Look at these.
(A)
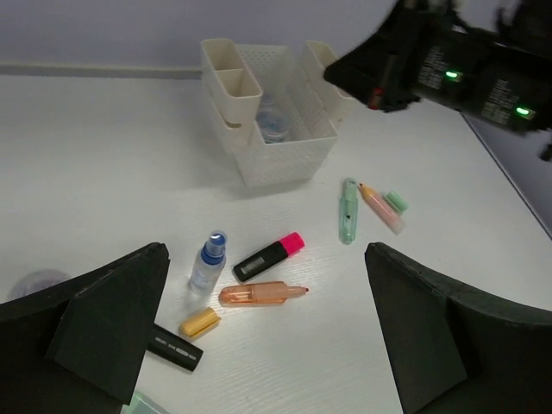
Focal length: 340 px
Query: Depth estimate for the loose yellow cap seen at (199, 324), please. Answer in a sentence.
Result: Its depth is about 0.372 m.
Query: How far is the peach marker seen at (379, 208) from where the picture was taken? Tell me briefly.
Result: Somewhere near 0.558 m.
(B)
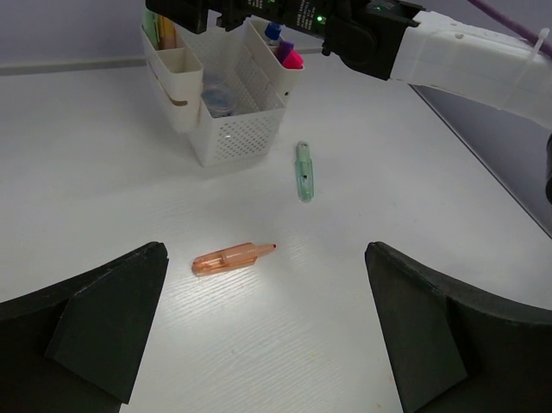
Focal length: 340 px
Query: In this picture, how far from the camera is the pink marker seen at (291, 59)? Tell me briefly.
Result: Maybe 0.491 m.
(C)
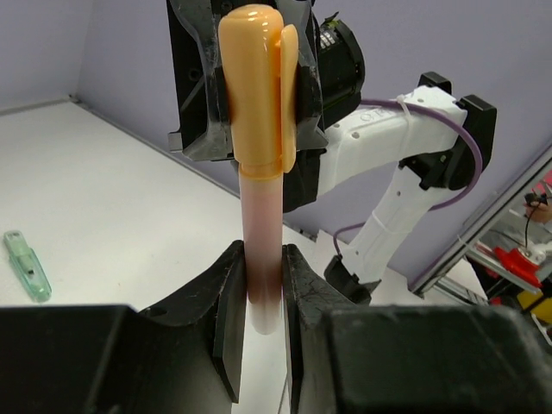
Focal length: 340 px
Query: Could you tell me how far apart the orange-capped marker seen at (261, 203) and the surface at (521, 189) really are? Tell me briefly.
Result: Just about 0.807 m.
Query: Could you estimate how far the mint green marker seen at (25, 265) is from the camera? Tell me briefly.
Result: Around 0.440 m.
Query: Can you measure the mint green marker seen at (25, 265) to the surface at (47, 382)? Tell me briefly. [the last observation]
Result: About 0.517 m, straight-line.
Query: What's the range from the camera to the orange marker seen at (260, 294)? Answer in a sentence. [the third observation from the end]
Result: It's 0.416 m away.
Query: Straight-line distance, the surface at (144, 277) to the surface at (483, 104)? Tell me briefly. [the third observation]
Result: 0.507 m
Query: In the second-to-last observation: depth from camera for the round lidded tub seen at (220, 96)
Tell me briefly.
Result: Close to 0.541 m.
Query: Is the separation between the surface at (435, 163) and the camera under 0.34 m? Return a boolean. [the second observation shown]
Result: false
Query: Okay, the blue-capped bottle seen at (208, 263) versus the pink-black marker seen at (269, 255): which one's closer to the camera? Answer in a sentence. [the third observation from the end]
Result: The blue-capped bottle is closer to the camera.
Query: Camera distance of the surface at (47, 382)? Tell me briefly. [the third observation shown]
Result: Looks like 0.031 m.
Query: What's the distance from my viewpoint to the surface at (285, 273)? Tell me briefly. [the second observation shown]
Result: 0.460 m from the camera.
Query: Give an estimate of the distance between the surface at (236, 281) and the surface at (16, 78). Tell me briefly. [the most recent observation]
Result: approx 0.847 m
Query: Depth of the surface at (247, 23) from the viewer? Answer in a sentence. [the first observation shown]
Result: It's about 0.583 m away.
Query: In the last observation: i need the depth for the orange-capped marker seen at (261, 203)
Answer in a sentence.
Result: I'd say 0.111 m.
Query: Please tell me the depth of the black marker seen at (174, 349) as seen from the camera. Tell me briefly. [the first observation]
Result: Roughly 0.356 m from the viewpoint.
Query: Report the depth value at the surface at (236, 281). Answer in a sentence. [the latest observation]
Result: That's 0.097 m.
